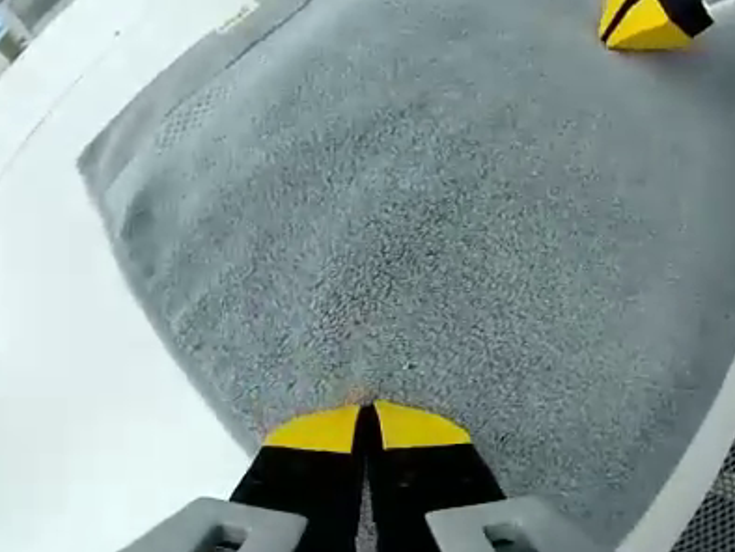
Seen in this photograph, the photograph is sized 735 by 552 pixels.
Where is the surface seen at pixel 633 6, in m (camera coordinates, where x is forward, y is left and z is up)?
(0.134, -0.140, 0.135)

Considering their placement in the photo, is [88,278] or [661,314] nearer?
[661,314]

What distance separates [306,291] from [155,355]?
7.8 cm

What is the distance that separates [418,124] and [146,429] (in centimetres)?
18.2

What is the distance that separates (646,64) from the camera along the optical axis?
14.7 cm

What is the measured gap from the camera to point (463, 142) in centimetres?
15.4

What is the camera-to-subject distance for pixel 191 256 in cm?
16.7

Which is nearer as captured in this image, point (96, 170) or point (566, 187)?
point (566, 187)

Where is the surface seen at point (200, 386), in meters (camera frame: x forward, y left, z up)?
(0.145, 0.067, -0.046)

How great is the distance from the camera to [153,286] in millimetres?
167

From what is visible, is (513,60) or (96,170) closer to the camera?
(513,60)

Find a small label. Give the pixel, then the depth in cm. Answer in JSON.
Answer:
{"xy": [239, 13], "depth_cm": 24.8}

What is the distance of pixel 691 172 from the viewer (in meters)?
0.124

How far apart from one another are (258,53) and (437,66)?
11.9cm

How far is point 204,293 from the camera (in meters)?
0.159

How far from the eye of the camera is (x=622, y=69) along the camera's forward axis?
149 millimetres

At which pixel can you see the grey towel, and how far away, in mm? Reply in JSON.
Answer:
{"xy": [431, 165], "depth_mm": 154}

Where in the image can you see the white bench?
(21, 316)

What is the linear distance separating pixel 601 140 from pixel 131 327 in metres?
0.229

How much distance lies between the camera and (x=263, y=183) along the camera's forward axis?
172 millimetres
